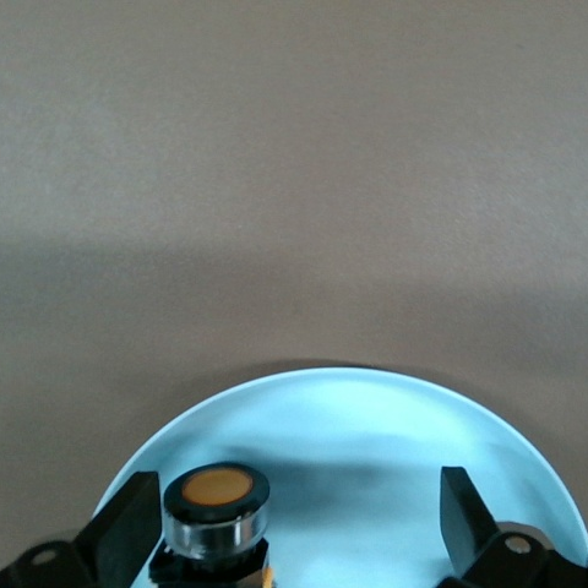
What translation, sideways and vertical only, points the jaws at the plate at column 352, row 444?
It needs 1.7 cm to the right and 0.8 cm up.

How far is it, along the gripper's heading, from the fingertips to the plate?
1.1 cm from the fingertips.

